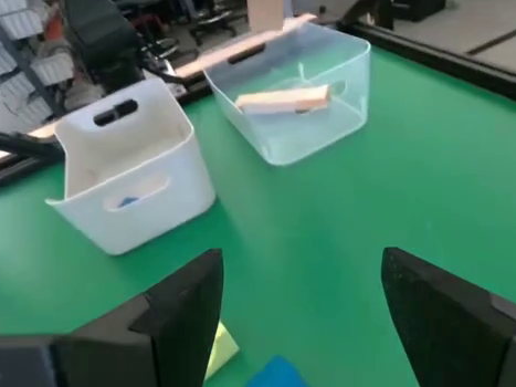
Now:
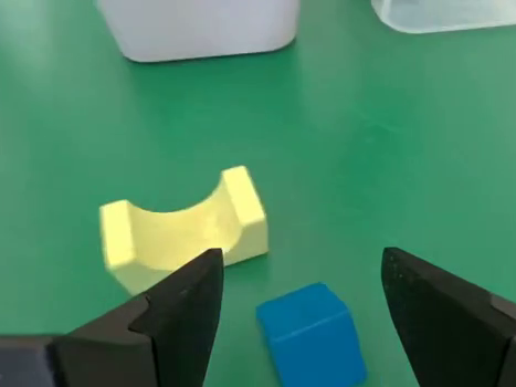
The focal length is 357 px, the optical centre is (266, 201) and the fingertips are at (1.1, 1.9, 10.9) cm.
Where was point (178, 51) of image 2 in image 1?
[141, 237]
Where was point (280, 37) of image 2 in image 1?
[205, 202]
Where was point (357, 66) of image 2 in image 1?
[264, 201]
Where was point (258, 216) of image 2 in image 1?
[221, 331]
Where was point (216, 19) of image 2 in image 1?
[159, 211]
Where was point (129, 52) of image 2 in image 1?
[111, 250]
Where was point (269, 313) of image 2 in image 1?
out of view
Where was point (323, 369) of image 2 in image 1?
out of view
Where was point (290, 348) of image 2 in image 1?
out of view
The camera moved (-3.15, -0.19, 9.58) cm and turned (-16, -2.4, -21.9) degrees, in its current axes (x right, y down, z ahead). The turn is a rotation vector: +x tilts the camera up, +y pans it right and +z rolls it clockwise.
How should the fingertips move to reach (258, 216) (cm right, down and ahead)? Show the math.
Match in image 1: (221, 331)
Lens distortion: small
Without the rotation = (221, 331) rotated by (16, 2.4, 21.9) degrees = (213, 206)
Parallax in x = 213 - 258 = -45 px
Pixels from centre = 213 - 266 = -53 px
Depth = (focal length · move right - pixels from centre · move ahead) / parallax = (357 · (-3.15) - (-53) · 9.58) / (-45) = (-1124.55 - (-507.74)) / (-45) = -616.81 / (-45) = 13.7 cm
Right of the camera = (x - centre x) · depth / focal length = (258 - 266) · 13.7 / 357 = -0.3 cm
Down from the camera = (y - centre y) · depth / focal length = (216 - 201) · 13.7 / 357 = 0.6 cm
Offset = (right, down, depth) - fingertips = (-0.3, 0.6, 13.7) - (1.1, 1.9, 10.9) = (-1.4, -1.3, 2.8) cm
Between the fingers? no
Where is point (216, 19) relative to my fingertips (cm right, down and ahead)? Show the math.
Match in image 1: (159, 211)
Lens distortion: small
Without the rotation = (159, 211) rotated by (16, 2.4, 21.9) degrees = (194, 72)
Parallax in y = 72 - 19 = 53 px
Pixels from centre = 72 - 201 = -129 px
Depth = (focal length · move down - pixels from centre · move ahead) / parallax = (357 · (-0.19) - (-129) · 9.58) / 53 = (-67.83 - (-1235.82)) / 53 = 1167.99 / 53 = 22.0 cm
Right of the camera ≈ -3.2 cm
Down from the camera ≈ -11.3 cm
Offset = (right, down, depth) - fingertips = (-3.2, -11.3, 22.0) - (1.1, 1.9, 10.9) = (-4.3, -13.2, 11.1) cm
Between the fingers? no
